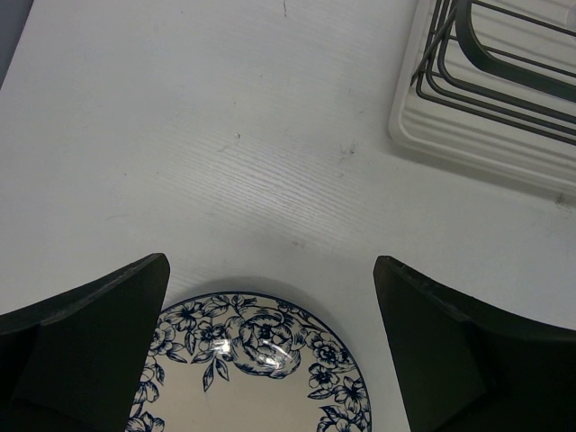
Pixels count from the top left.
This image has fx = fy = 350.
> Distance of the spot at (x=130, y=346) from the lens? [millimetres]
110 mm.
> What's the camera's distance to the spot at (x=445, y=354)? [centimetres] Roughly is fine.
9 cm.
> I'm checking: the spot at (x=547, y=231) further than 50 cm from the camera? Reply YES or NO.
NO.
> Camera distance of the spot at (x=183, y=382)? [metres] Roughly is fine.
0.28 m.
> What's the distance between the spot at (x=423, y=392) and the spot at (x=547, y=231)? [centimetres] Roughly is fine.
28 cm.
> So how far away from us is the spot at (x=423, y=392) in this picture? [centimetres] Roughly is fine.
10 cm.
